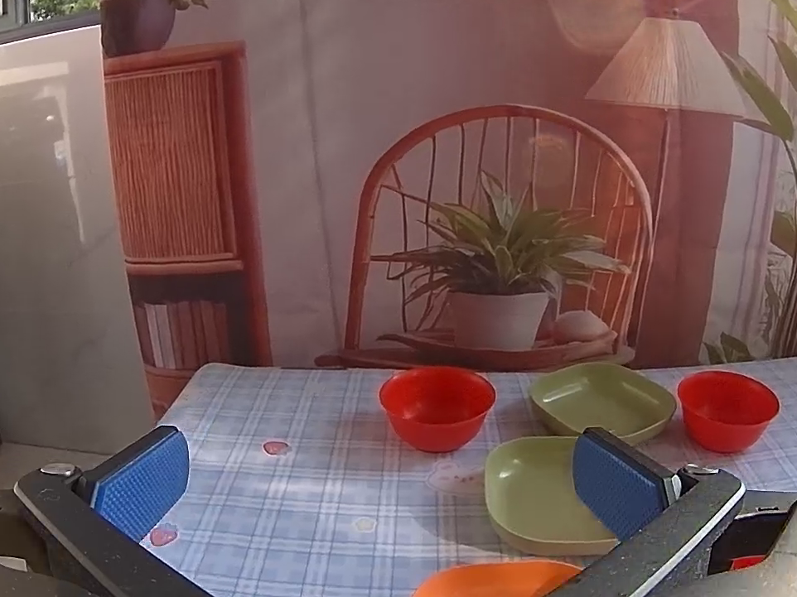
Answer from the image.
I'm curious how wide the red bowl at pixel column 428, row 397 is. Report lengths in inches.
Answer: around 4.3 in
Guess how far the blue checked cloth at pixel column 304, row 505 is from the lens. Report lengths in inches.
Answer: around 21.1 in
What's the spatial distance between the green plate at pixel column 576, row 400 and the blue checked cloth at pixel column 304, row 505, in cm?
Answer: around 33.3 cm
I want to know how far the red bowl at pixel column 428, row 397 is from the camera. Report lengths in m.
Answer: around 0.665 m
